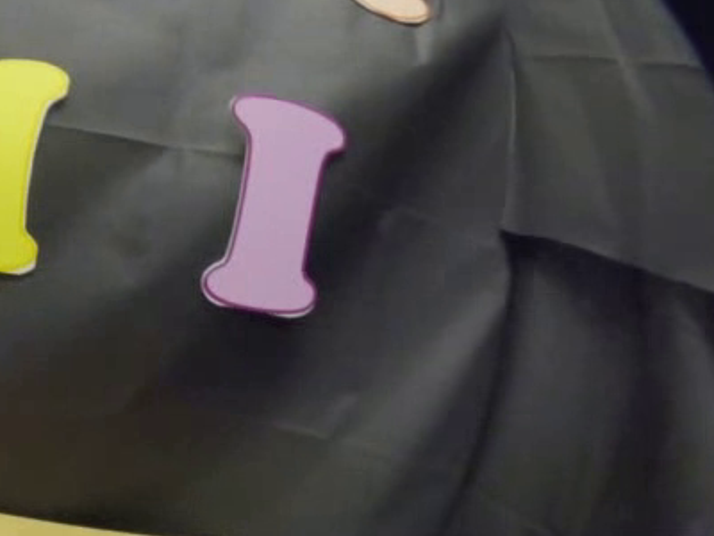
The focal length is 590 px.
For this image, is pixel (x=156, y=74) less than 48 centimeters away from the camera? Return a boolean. False
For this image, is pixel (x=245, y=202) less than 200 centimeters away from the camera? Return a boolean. True
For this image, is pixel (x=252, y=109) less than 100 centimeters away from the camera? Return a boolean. True
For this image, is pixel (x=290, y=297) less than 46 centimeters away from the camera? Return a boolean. False
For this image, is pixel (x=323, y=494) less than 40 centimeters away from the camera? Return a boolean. False
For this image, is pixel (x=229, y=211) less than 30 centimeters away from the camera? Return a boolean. False
